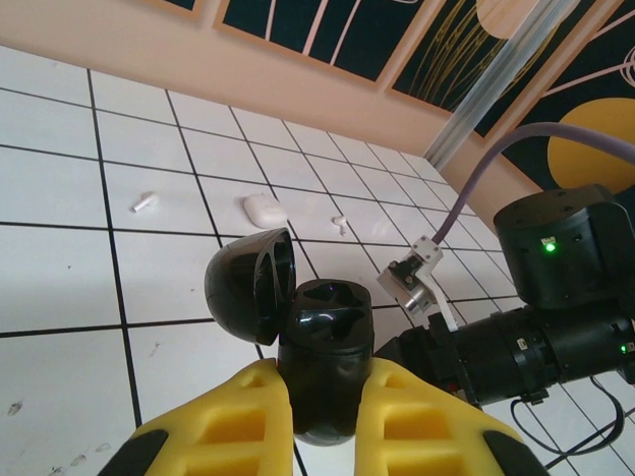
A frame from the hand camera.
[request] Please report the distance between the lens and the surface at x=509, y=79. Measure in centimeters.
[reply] 83.6
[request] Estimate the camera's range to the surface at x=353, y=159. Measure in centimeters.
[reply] 72.5
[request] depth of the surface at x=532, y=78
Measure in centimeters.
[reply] 80.9
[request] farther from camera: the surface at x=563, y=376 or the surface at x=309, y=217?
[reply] surface at x=309, y=217
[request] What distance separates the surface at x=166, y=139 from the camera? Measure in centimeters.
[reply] 48.5
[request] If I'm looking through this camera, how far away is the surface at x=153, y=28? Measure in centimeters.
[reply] 52.5
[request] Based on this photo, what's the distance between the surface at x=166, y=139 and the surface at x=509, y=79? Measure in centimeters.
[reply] 71.1
